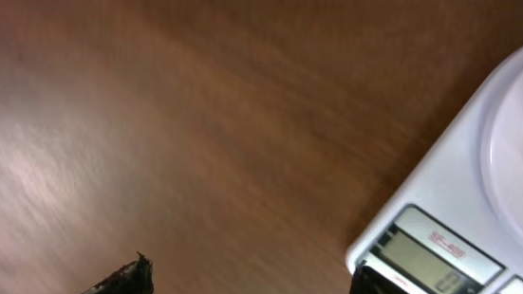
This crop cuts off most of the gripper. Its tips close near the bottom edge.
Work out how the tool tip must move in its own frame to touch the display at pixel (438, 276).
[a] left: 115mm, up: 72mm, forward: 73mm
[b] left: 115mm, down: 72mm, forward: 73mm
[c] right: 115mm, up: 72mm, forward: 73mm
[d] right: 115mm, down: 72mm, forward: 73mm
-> [d] right: 115mm, down: 72mm, forward: 73mm
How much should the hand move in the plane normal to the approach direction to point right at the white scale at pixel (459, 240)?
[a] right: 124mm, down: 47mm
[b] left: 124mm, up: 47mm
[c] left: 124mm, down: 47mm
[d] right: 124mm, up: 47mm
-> [a] right: 124mm, down: 47mm
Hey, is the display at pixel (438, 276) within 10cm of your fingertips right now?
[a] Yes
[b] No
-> [b] No
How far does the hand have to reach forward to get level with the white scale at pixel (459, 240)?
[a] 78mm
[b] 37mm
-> [a] 78mm
